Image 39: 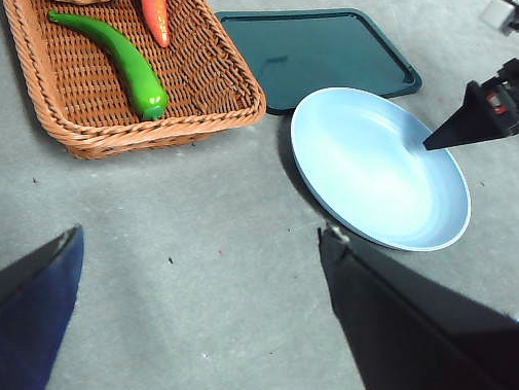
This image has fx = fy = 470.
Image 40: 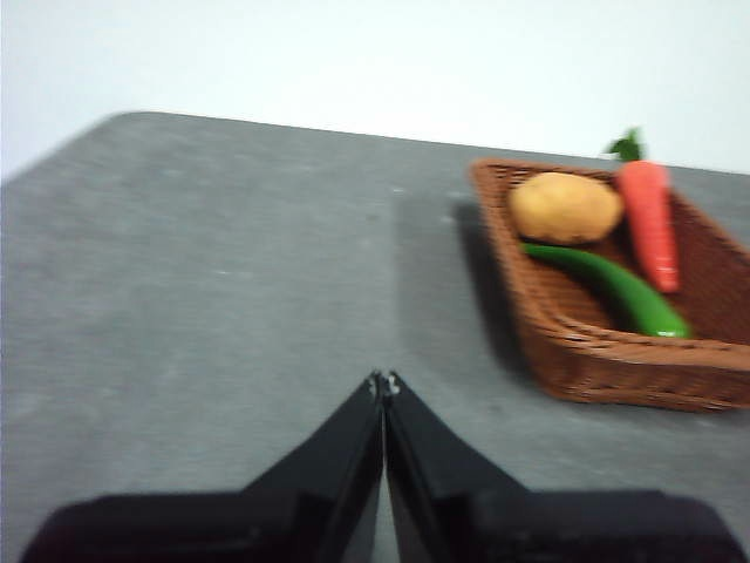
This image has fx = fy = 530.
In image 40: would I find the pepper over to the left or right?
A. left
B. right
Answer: B. right
